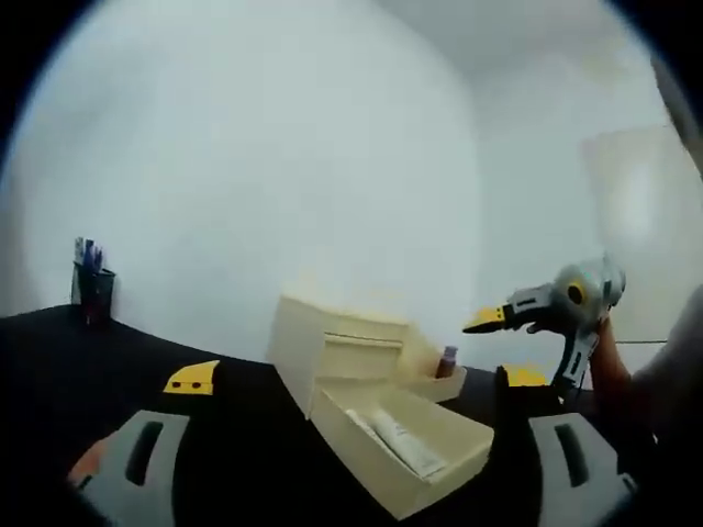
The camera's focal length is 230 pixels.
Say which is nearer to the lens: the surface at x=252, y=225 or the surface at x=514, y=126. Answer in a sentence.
Between the surface at x=252, y=225 and the surface at x=514, y=126, the one that comes first in depth is the surface at x=252, y=225.
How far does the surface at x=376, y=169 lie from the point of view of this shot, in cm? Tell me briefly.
The surface at x=376, y=169 lies at roughly 57.5cm from the camera.
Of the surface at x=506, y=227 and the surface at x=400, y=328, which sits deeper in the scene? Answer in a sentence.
Of the surface at x=506, y=227 and the surface at x=400, y=328, the more distant from the viewpoint is the surface at x=506, y=227.
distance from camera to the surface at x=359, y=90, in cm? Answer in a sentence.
From where the picture was taken, the surface at x=359, y=90 is about 56.1cm away.
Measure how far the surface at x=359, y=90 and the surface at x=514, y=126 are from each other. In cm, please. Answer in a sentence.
The 3D distance between the surface at x=359, y=90 and the surface at x=514, y=126 comes to 74.0cm.
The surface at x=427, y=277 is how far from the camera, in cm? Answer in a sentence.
The range from the camera to the surface at x=427, y=277 is 66.1cm.
